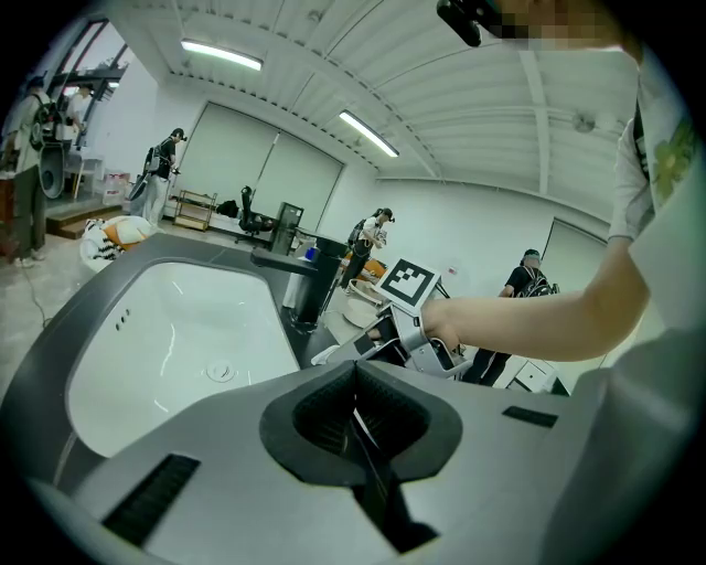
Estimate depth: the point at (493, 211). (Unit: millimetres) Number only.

2285

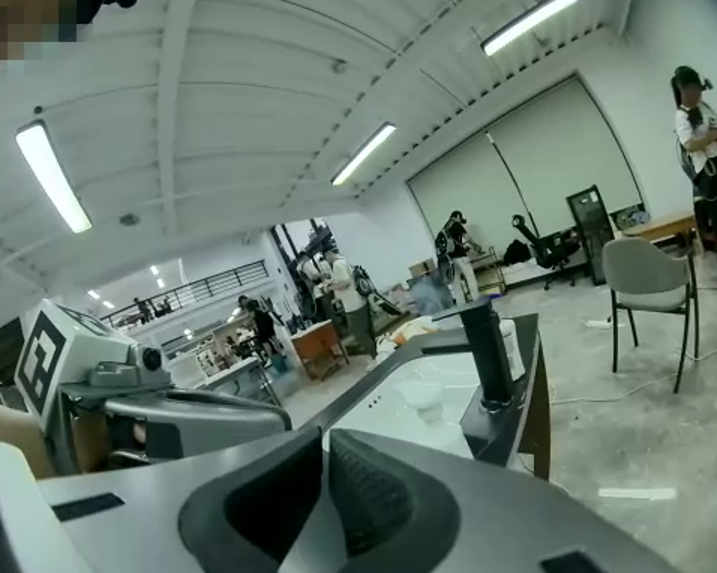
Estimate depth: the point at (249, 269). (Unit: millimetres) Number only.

4238

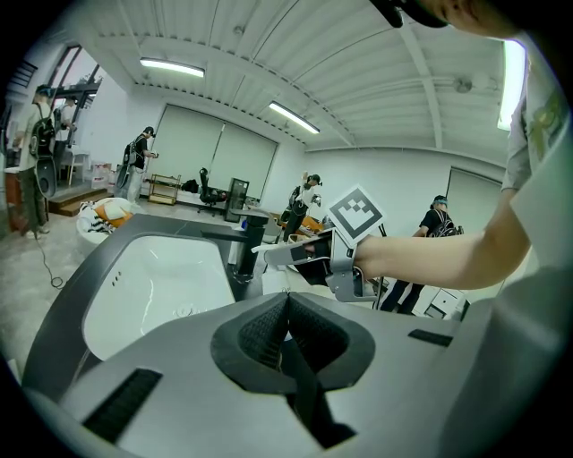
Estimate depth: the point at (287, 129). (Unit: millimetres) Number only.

3714

